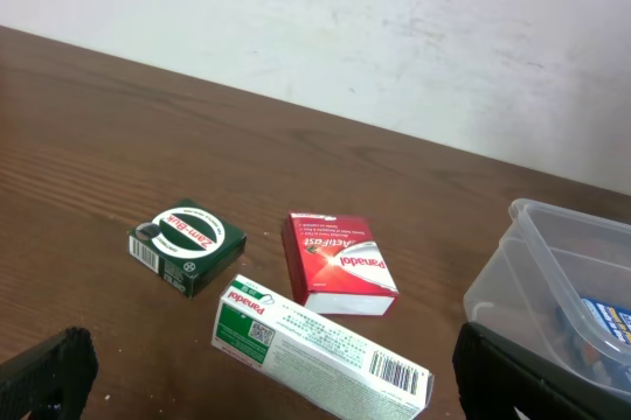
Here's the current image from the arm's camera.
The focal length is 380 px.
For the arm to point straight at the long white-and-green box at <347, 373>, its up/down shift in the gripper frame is 9.3 centimeters down.
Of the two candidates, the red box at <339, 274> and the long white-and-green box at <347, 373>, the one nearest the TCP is the long white-and-green box.
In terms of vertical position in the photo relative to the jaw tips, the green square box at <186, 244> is further up.
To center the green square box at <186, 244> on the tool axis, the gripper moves 5.8 centimeters left and 7.3 centimeters down.
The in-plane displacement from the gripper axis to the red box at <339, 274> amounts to 5.4 centimeters right and 9.4 centimeters down.
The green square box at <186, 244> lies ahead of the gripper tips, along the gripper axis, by 16.9 centimeters.
